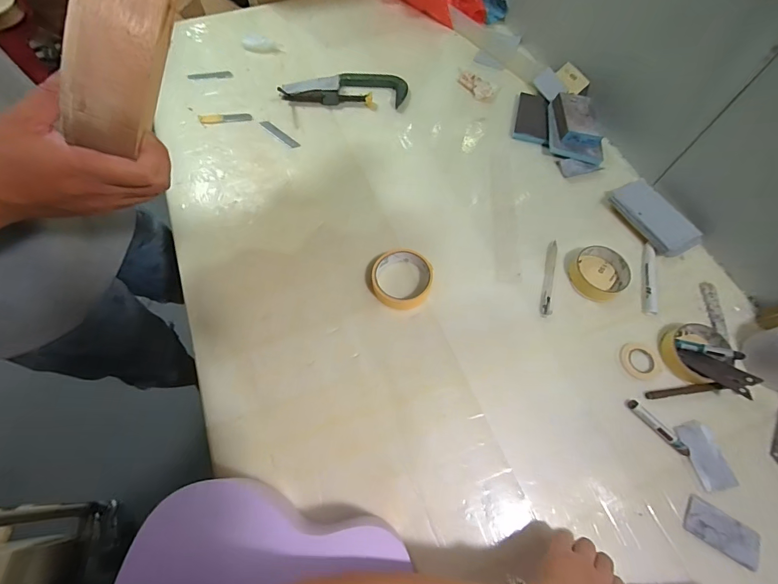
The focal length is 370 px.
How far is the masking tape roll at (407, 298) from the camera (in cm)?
54.8
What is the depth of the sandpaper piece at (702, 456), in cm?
45.3
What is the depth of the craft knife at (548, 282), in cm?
56.3
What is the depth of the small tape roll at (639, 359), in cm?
51.2
